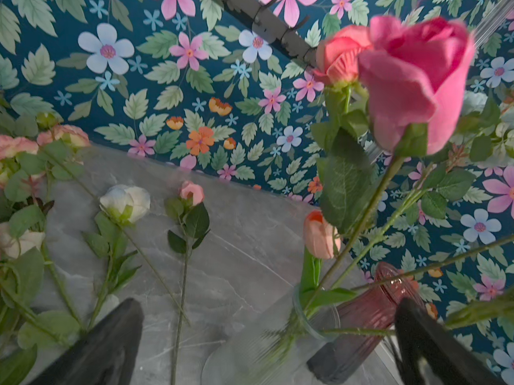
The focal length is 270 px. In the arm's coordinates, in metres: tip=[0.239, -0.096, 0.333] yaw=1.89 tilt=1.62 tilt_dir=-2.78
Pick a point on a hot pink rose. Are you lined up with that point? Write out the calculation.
Hot pink rose: pixel (414, 83)
Going straight down, the gripper lands: below the picture
Offset right in the picture ≈ 0.007 m
Offset up in the picture ≈ 0.042 m
Picture right, in the arm's axes = (cos(yaw), sin(yaw)) = (cos(1.89), sin(1.89)) = (-0.314, 0.949)
Picture up, in the arm's axes = (-sin(yaw), cos(yaw)) = (-0.949, -0.314)
Move = offset right · picture right + offset up · picture up = 0.007 · (-0.314, 0.949) + 0.042 · (-0.949, -0.314) = (-0.042, -0.007) m
Target = tip + move = (0.239, -0.096) + (-0.042, -0.007) = (0.197, -0.103) m
Length of the move = √((-0.042)² + (-0.007)²) = 0.043 m
Lined up (within 0.02 m)? 0.043 ≥ 0.02, so no
